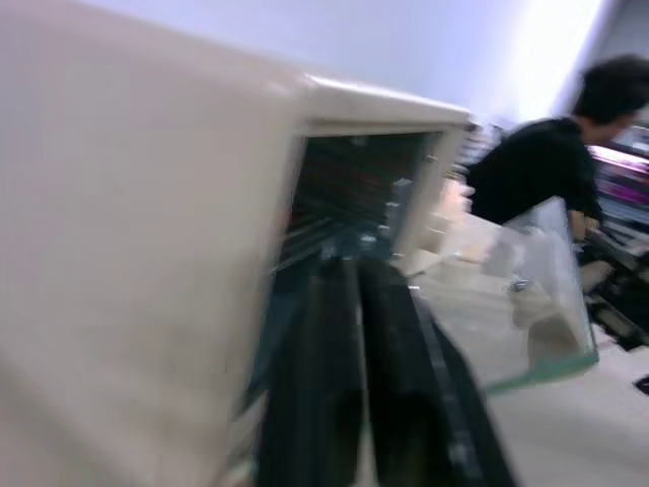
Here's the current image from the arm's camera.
i need the depth for the surface at (406, 260) The surface at (406, 260) sits about 40.8 centimetres away.
Could you estimate how far the surface at (152, 448) is from the camera? I'd say 16.4 centimetres.
distance the surface at (418, 311) and the surface at (209, 361) It's about 9.1 centimetres.
please estimate depth for the surface at (266, 204) Looks like 11.5 centimetres.
How far off is the surface at (418, 311) from whoever took this picture? Roughly 7.0 centimetres.
depth from camera for the surface at (209, 361) Maybe 13.6 centimetres.
I want to know how far the surface at (152, 448) is from the surface at (406, 260). approx 29.7 centimetres
What depth does the camera see the surface at (244, 329) at? 12.9 centimetres.
